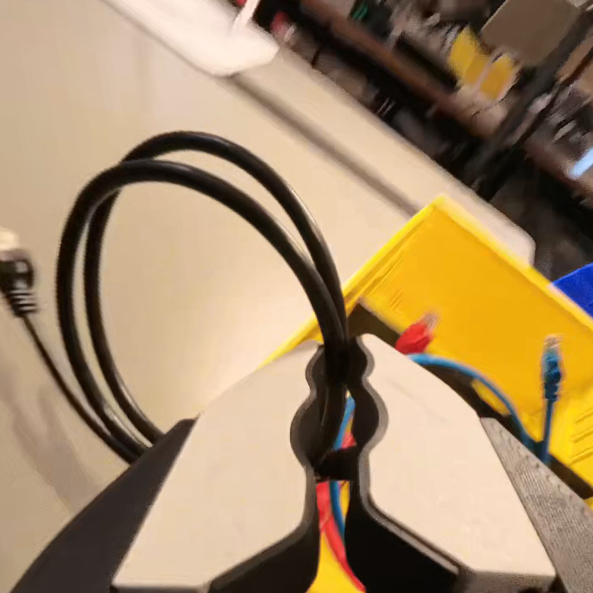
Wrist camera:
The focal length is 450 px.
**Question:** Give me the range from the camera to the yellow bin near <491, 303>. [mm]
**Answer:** The yellow bin near <491, 303> sits about 376 millimetres away.

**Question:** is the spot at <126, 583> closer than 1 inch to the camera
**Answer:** no

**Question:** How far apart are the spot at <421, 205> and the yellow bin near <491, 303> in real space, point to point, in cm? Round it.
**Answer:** Around 26 centimetres.

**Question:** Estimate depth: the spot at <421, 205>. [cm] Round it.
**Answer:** It's roughly 60 centimetres from the lens.

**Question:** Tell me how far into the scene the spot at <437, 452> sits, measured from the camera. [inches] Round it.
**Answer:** It's roughly 3 inches from the lens.

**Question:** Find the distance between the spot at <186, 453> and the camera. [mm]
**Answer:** I'd estimate 85 millimetres.

